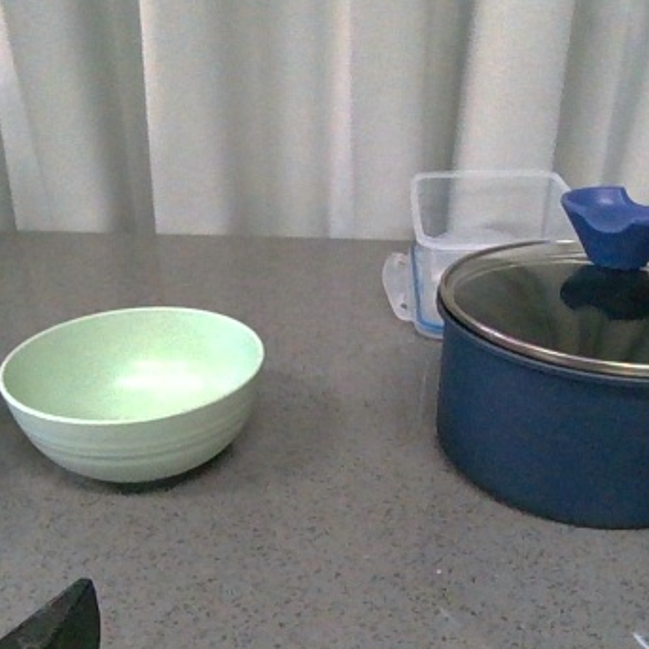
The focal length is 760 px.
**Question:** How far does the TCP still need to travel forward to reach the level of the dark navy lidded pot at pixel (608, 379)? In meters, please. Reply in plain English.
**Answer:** The forward offset of the dark navy lidded pot at pixel (608, 379) from the gripper's fingertips along the gripper's pointing direction is 0.203 meters.

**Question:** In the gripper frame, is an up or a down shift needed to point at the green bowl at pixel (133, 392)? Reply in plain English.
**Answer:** In the tool frame, pointing straight at the green bowl at pixel (133, 392) requires the gripper to move down.

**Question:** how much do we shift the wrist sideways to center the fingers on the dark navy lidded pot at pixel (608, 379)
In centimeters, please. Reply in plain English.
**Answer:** Seen from the wrist camera, the dark navy lidded pot at pixel (608, 379) is offset from the fingertips by 10.5 centimeters right.

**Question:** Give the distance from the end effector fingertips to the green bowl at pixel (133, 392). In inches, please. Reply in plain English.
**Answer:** Distance from the claw tips to the green bowl at pixel (133, 392) is estimated at 14.7 inches.

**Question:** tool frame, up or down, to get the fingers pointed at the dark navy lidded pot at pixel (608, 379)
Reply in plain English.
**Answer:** In gripper coordinates, the vertical direction toward the dark navy lidded pot at pixel (608, 379) is down.

